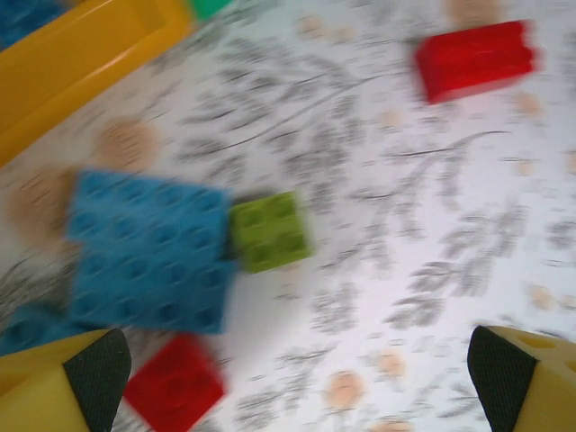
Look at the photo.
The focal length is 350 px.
Suppose the large blue brick at <153, 215> gets towed away from the lime brick at <268, 233>. Which side of the large blue brick at <153, 215> is at the back, right or left?
=> right
If a cloth were dragged sideways across the view toward the right, which would be the final one it met, the large blue brick at <153, 215> or the lime brick at <268, 233>?
=> the lime brick
If you crop this photo from the bottom edge upward, is the blue lego at <34, 326> the last of the two to be cut away, compared with the lime brick at <268, 233>?
=> no
